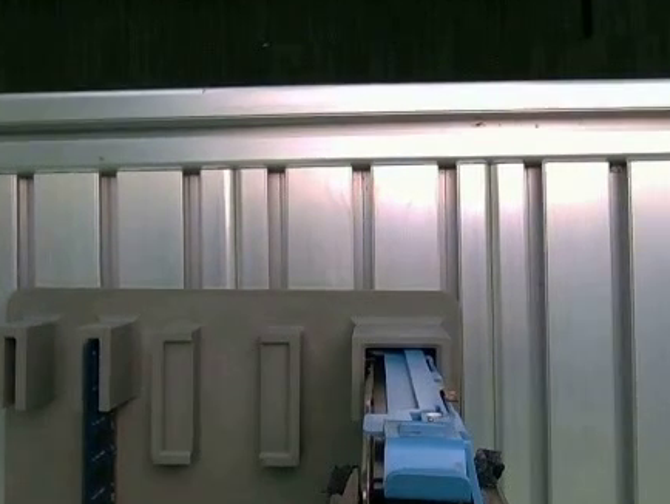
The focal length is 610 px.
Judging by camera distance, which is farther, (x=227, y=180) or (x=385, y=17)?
(x=385, y=17)

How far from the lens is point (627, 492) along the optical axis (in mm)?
276

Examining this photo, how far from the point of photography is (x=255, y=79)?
3.627 feet

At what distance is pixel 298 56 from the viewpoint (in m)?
1.10

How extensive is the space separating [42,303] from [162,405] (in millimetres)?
73

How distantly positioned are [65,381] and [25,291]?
4.5 centimetres

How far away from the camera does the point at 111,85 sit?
44.42 inches

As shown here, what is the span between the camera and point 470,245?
0.916ft

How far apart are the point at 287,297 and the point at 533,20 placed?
3.198ft

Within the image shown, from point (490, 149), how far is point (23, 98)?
0.22 meters

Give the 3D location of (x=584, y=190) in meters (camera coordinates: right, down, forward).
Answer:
(0.116, -0.028, 0.275)

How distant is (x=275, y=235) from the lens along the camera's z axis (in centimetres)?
28.5

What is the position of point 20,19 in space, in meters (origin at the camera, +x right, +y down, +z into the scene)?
(-0.576, -0.427, 1.139)

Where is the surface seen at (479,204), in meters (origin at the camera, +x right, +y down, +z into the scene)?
(0.067, -0.022, 0.279)

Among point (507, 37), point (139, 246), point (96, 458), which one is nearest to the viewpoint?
point (96, 458)

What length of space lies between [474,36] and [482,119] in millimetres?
877

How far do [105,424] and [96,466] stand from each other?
0.02 metres

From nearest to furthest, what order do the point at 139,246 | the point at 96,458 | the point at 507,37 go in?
the point at 96,458 < the point at 139,246 < the point at 507,37

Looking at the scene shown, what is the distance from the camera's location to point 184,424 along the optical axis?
0.27 m

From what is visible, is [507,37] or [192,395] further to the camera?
[507,37]

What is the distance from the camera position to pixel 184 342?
27.3 cm

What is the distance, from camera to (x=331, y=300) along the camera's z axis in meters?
0.28
